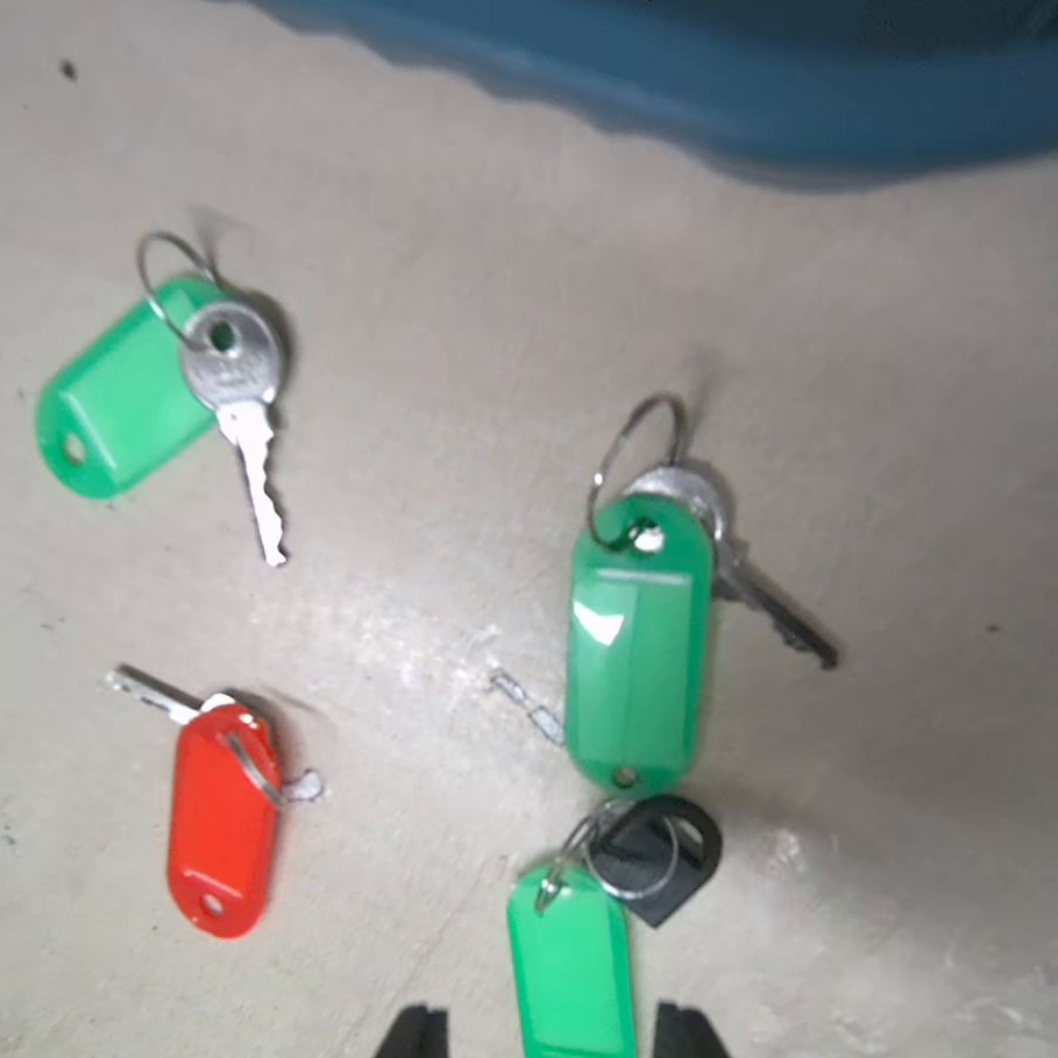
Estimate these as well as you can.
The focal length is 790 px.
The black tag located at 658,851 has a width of 21 mm.
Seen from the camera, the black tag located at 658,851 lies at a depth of 135 mm.
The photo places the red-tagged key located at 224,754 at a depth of 148 mm.
